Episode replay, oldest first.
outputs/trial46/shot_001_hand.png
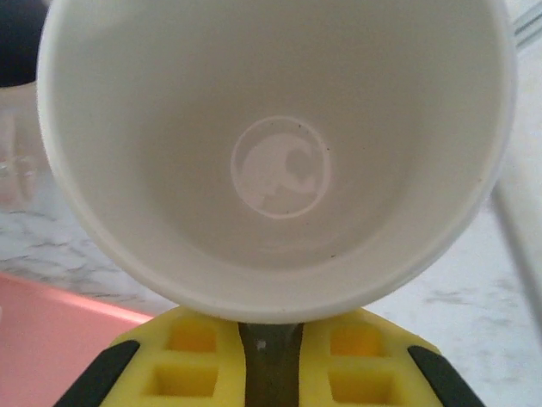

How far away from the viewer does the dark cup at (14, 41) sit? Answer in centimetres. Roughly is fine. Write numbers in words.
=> Twenty-one centimetres
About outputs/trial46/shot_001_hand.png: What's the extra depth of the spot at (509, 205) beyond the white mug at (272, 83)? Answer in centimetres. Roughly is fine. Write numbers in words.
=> Forty-seven centimetres
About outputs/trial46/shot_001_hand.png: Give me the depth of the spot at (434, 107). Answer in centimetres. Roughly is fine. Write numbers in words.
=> Seven centimetres
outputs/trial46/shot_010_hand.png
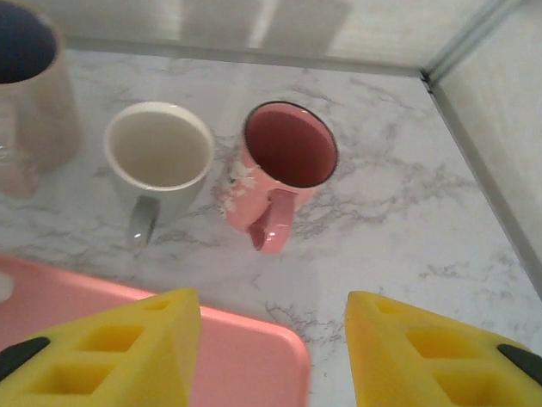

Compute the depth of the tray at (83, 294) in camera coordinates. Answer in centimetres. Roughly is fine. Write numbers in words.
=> Twenty-eight centimetres
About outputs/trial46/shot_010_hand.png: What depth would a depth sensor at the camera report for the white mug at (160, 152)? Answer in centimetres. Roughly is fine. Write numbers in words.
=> Twenty-nine centimetres
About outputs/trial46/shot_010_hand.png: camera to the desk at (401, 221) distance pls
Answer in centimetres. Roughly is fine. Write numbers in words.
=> Forty-five centimetres
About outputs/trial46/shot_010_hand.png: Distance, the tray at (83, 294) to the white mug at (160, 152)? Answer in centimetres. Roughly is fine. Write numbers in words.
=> Fourteen centimetres
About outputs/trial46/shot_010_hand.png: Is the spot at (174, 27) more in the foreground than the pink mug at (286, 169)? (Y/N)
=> N
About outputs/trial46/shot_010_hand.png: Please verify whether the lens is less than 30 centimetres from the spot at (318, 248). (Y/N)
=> N
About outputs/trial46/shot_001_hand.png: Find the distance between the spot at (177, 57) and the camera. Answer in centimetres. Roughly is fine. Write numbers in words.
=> Eight centimetres
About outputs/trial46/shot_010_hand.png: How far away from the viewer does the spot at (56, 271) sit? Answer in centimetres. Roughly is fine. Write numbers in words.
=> Twenty-eight centimetres
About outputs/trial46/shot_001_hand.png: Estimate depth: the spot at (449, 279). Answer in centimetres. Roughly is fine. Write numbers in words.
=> Forty-four centimetres
